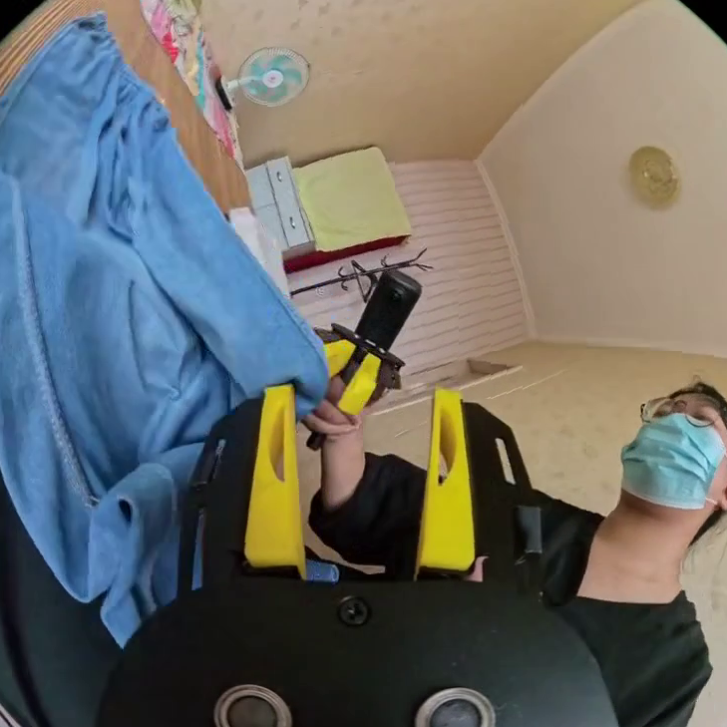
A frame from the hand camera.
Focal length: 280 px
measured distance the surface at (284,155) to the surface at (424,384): 3.13 metres
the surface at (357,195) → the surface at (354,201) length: 0.08 metres
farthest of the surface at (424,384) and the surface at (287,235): the surface at (424,384)
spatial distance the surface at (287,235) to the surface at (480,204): 2.66 metres
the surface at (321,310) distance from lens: 3.28 metres
